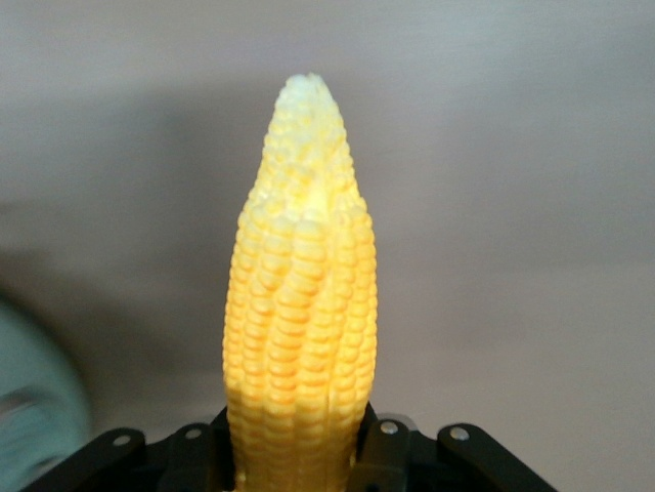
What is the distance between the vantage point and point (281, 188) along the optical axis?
9.7 cm

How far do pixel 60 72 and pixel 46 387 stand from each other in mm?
202

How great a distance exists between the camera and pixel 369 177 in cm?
25.6

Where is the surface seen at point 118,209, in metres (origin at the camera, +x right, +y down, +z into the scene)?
(-0.143, -0.026, 0.266)

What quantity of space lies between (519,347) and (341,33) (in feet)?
0.846

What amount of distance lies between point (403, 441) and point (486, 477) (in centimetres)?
2.3

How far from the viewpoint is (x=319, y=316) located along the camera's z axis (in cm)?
10.0

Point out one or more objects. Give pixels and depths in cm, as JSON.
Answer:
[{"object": "corn", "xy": [303, 328], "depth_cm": 10.0}]

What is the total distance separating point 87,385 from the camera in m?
0.312

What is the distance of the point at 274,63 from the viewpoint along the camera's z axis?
0.230m

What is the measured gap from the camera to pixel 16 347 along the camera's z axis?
256 mm

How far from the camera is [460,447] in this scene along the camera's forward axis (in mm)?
105

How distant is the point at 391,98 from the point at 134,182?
0.173 meters

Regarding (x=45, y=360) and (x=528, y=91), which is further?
(x=45, y=360)

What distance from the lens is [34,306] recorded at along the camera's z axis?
290 mm

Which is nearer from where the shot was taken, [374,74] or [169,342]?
[374,74]

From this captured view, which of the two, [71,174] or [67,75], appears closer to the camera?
[67,75]

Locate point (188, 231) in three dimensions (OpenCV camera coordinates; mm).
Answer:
(-97, -11, 271)
